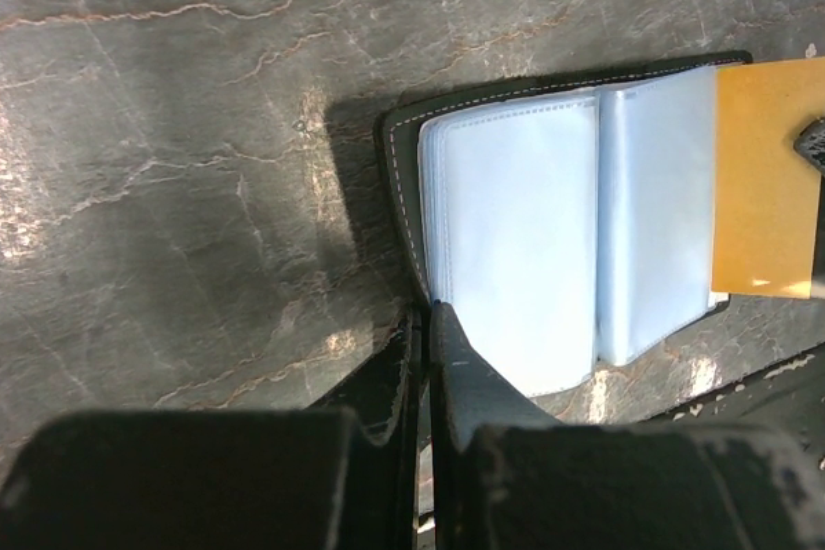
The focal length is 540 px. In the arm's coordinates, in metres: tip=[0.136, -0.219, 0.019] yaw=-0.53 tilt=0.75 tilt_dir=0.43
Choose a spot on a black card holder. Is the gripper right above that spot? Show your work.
Black card holder: pixel (395, 131)
Spot straight below the gripper: (407, 306)
Gap right in the image ≈ -0.006 m
Gap up in the image ≈ 0.051 m
Image right, in the arm's axes = (cos(yaw), sin(yaw)) = (cos(-0.53), sin(-0.53)) = (0.863, -0.506)
Image up, in the arm's axes = (-sin(yaw), cos(yaw)) = (0.506, 0.863)
Move = gap right × image right + gap up × image up = -0.006 × (0.863, -0.506) + 0.051 × (0.506, 0.863) = (0.021, 0.047) m
New position = tip + move = (0.136, -0.219) + (0.021, 0.047) = (0.157, -0.172) m
Distance to move = √(0.021² + 0.047²) = 0.051 m
Lined up (within 0.02 m)? 0.051 ≥ 0.02, so no
